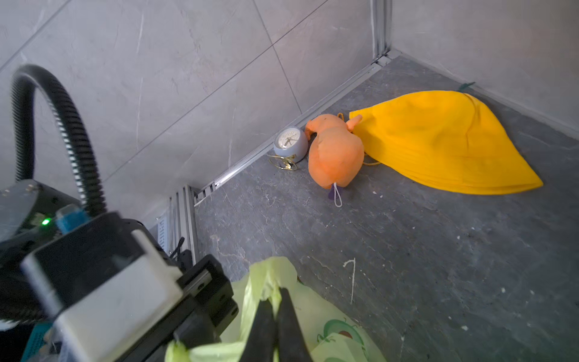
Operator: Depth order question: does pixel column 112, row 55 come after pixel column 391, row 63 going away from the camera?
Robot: nope
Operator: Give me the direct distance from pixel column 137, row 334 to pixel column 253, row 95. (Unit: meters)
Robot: It comes to 0.543 m.
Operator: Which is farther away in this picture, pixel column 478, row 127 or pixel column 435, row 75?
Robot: I think pixel column 435, row 75.
